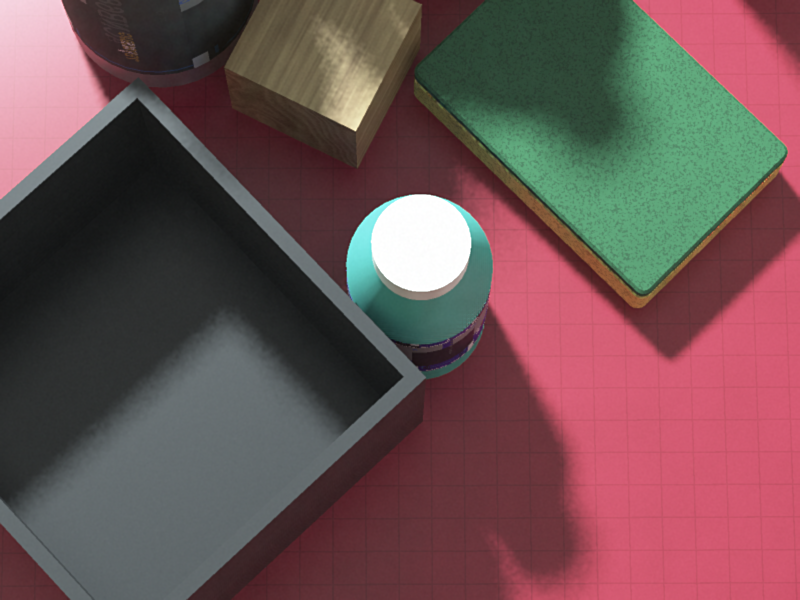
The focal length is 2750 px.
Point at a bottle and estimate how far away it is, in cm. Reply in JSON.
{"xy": [423, 279], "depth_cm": 82.9}
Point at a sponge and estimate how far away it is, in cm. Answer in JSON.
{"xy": [601, 131], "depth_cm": 92.0}
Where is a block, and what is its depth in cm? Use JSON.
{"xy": [324, 69], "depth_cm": 90.1}
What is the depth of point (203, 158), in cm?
86.0
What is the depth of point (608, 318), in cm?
93.3
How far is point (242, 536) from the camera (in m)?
0.835
